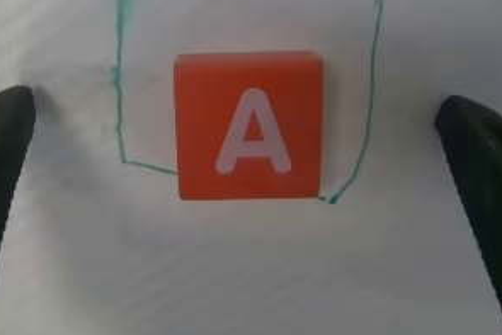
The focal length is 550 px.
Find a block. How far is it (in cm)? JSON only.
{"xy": [247, 94], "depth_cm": 11.0}
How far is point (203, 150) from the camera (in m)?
0.114
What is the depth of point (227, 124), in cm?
11.2
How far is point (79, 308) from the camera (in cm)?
14.1
